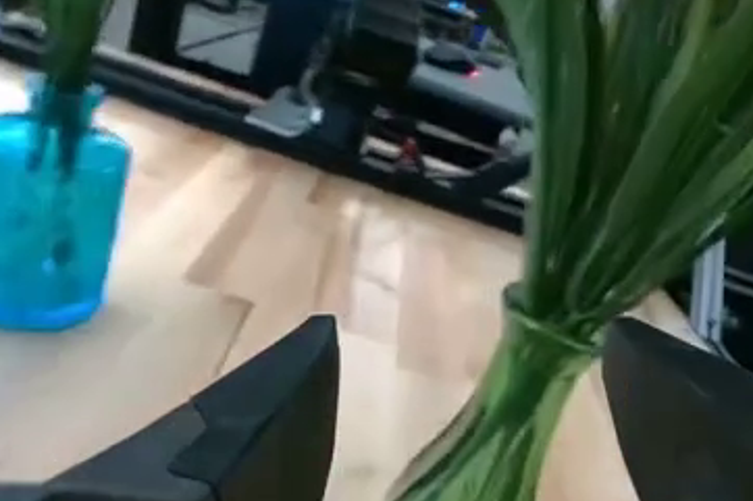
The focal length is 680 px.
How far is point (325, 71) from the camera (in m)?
0.634
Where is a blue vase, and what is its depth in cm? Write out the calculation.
Position in the image: (44, 196)
Endpoints: (24, 329), (55, 128)
Apparent size = sqrt((55 - 24)^2 + (329 - 128)^2) = 203 px
Actual size: about 9.1 cm
Distance = focal length * actual size / apparent size = 680 * 9.1 / 203 = 30.5 cm
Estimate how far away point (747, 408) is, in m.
0.073
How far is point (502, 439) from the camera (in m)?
0.195
